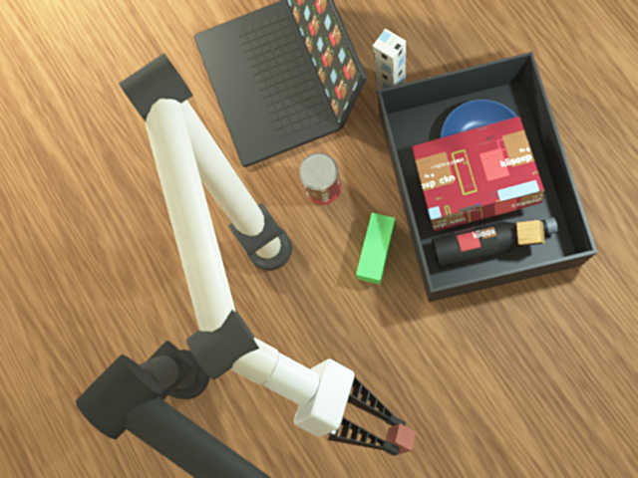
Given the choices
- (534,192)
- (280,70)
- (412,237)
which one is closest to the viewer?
(534,192)

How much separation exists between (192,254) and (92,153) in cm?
72.8

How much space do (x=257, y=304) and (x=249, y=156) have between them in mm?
303

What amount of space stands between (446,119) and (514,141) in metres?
0.162

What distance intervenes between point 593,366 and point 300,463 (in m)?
0.572

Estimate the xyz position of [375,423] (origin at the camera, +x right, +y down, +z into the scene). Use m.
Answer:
(0.105, 0.346, 1.463)

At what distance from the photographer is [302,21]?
1.615 metres

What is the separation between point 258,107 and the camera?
63.77 inches

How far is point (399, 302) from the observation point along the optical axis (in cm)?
151.0

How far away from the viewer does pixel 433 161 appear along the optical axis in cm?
146.1

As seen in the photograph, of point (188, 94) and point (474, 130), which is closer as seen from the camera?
point (188, 94)

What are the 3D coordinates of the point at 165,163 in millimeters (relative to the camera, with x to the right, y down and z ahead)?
(-200, -98, 1023)

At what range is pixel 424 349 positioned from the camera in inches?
58.48

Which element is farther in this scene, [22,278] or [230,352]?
[22,278]

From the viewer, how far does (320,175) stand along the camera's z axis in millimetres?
1469

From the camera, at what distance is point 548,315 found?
147.7 cm

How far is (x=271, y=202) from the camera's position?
158.2cm
